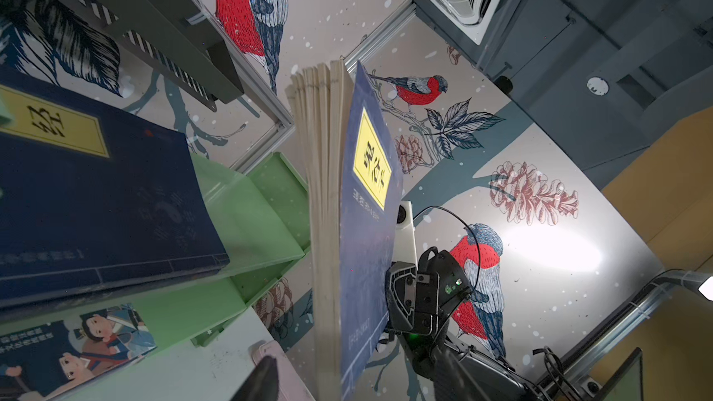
In the wrist camera view, aligning the jaws with the cover seen at x=371, y=165 takes a move of 1.1 cm to the right and 3.7 cm up.
The cartoon-cover book seen at x=93, y=347 is positioned to the gripper's left.
The cartoon-cover book seen at x=93, y=347 appears at a camera distance of 25.7 cm.
The along-axis distance from the fingertips to the cover seen at x=371, y=165 works out to 8.1 cm.
